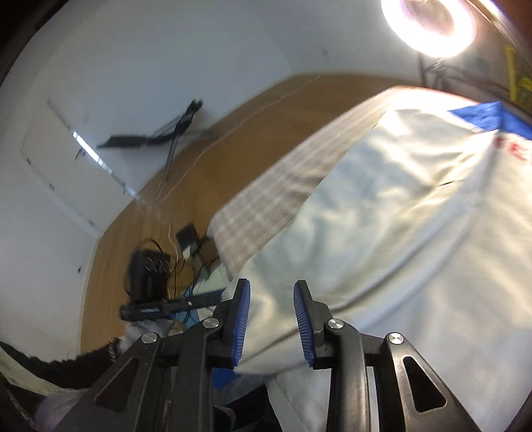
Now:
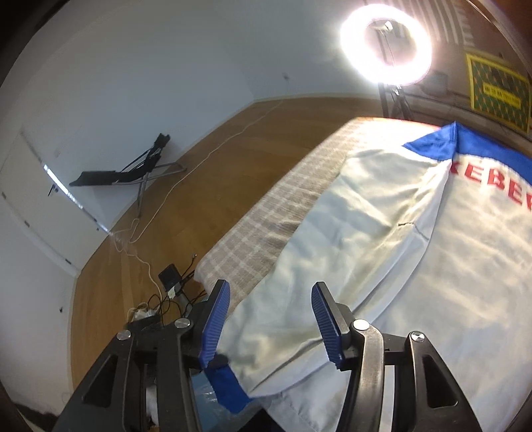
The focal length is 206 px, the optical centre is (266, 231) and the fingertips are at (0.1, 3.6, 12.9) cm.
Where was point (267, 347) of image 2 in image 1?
[270, 312]
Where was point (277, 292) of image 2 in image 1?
[292, 247]
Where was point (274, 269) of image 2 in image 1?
[292, 221]
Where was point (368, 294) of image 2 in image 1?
[403, 258]
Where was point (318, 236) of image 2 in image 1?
[348, 187]
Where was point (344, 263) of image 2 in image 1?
[377, 218]
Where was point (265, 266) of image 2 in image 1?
[283, 219]
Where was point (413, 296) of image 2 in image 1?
[457, 269]
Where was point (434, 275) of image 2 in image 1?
[480, 249]
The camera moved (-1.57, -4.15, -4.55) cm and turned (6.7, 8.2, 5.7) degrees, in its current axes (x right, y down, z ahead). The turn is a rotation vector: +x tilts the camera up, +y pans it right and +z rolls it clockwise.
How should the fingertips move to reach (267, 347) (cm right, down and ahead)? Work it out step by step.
Match in image 1: (270, 312)
Lens distortion: noticeable, but triangulation still works here
Without the rotation = (270, 312) rotated by (-6.7, -8.2, -5.7) degrees = (250, 342)
Disparity in x = 250 − 267 = -17 px
Pixels from centre = 250 − 266 = -16 px
Depth = (focal length × move right − pixels from centre × move ahead) ÷ disparity = (206 × (-1.57) − (-16) × (-4.55)) ÷ (-17) = (-323.42 − 72.8) ÷ (-17) = -396.22 ÷ (-17) = 23.3 cm
Right of the camera ≈ 0.0 cm
Down from the camera ≈ 14.9 cm
Offset = (right, down, depth) − fingertips = (0.0, 14.9, 23.3) − (0.1, 3.6, 12.9) = (-0.1, 11.3, 10.4) cm
Is that point where the fingertips would close? no
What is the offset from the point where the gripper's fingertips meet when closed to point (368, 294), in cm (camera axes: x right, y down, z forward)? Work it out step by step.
Match in image 1: (403, 258)
Lens distortion: too large to triangulate
Depth by eye ≈ 21.4 cm
Right of the camera ≈ 12.0 cm
Down from the camera ≈ 7.5 cm
Offset = (right, down, depth) − fingertips = (12.0, 7.5, 21.4) − (0.1, 3.6, 12.9) = (11.9, 3.9, 8.5) cm
Is that point where the fingertips would close? no
